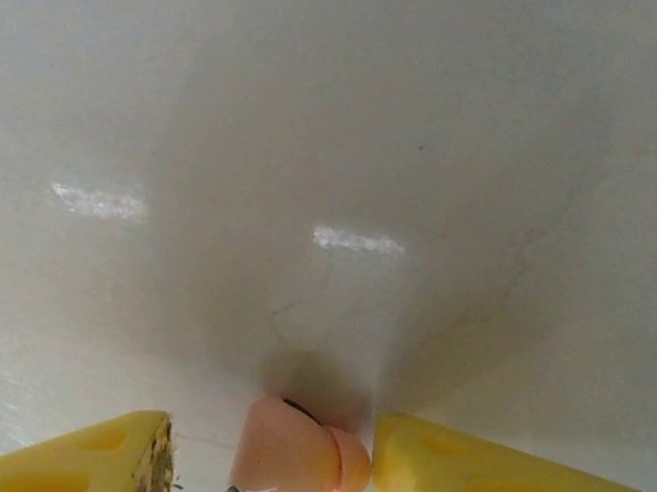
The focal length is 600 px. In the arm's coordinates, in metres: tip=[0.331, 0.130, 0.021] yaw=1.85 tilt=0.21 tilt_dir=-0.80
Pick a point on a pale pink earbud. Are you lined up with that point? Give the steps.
Pale pink earbud: at (290, 457)
Spot straight below the gripper: (272, 439)
Gap right in the image ≈ 0.004 m
Gap up in the image ≈ 0.000 m
Image right, in the arm's axes = (cos(yaw), sin(yaw)) = (cos(1.85), sin(1.85)) = (-0.276, 0.961)
Image up, in the arm's axes = (-sin(yaw), cos(yaw)) = (-0.961, -0.276)
Move = gap right × image right + gap up × image up = 0.004 × (-0.276, 0.961) + 0.000 × (-0.961, -0.276) = (-0.001, 0.004) m
Goal = tip + move = (0.331, 0.130) + (-0.001, 0.004) = (0.330, 0.134) m
Distance to move = √((-0.001)² + 0.004²) = 0.004 m
Lined up (within 0.02 m)? 0.004 < 0.02, so yes
